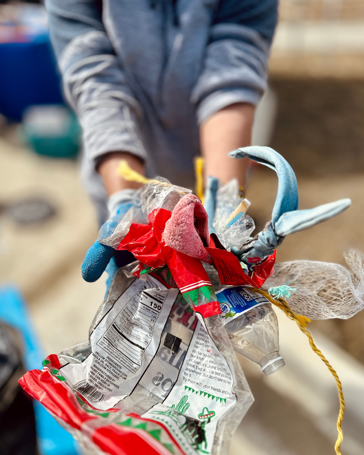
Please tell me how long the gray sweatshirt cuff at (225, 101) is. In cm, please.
~12.1 centimetres
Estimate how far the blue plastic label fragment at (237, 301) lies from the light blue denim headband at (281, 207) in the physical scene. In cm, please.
~12.9 centimetres
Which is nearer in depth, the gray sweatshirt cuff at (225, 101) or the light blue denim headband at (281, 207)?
the light blue denim headband
